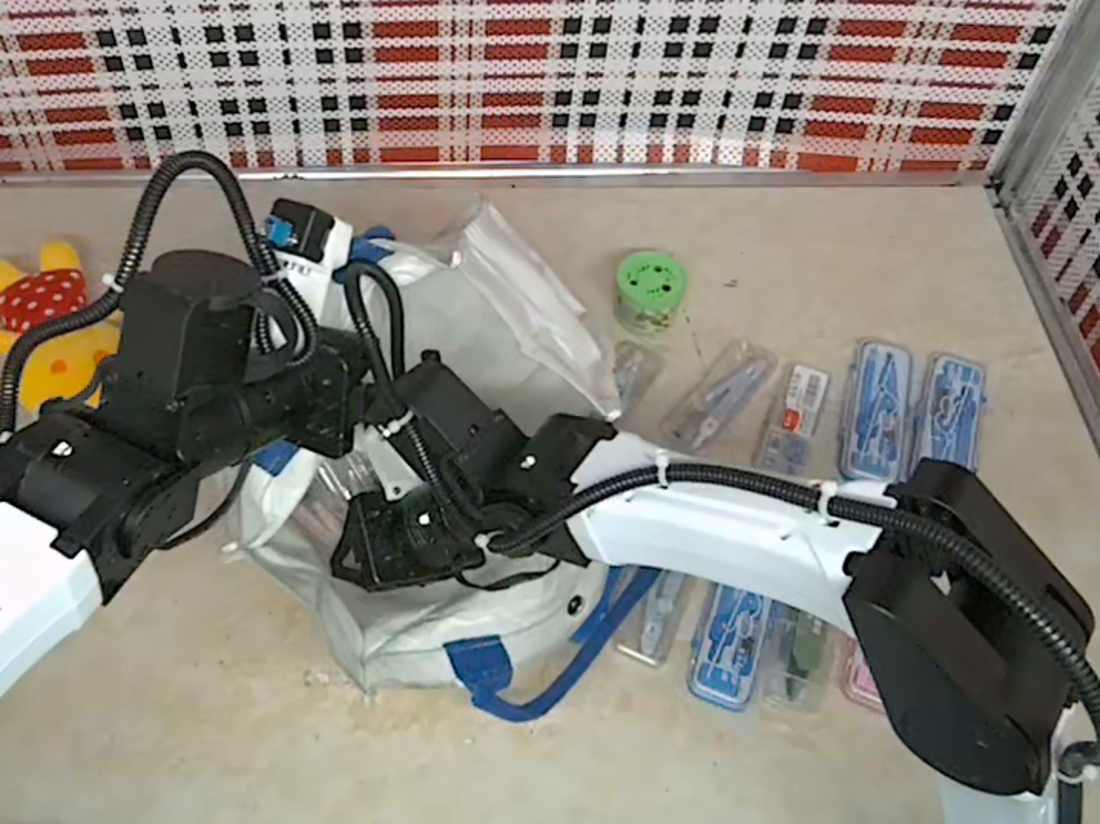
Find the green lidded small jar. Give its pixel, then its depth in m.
(651, 283), 1.083 m
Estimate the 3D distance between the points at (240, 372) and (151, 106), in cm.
69.9
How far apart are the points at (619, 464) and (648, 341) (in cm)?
47.7
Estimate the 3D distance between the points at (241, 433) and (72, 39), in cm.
67.2
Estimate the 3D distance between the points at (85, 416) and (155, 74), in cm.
68.4
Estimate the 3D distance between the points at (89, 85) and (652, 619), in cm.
77.8
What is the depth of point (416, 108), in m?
1.242
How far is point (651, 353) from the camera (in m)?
1.078
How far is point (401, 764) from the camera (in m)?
0.849
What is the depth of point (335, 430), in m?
0.661
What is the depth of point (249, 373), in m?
0.634
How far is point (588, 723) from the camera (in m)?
0.866
